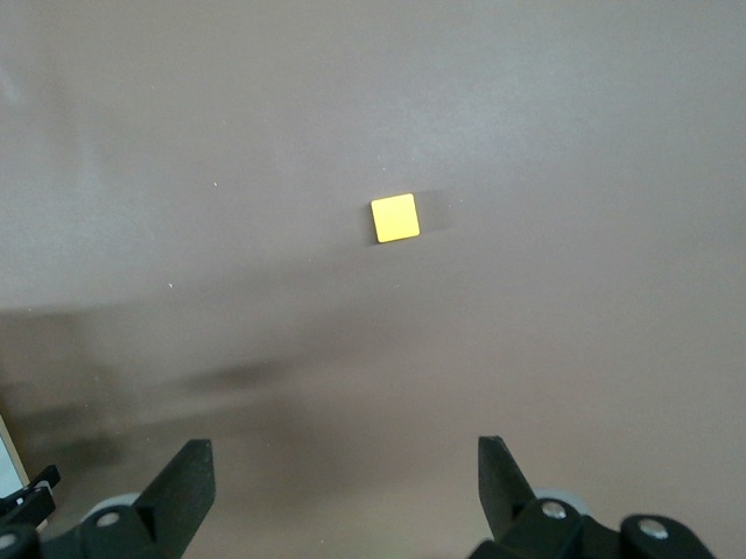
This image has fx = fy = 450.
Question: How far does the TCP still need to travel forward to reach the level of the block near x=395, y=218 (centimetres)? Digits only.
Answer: 38.4

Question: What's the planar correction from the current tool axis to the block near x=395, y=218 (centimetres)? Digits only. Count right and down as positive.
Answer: (+3.8, -9.0)

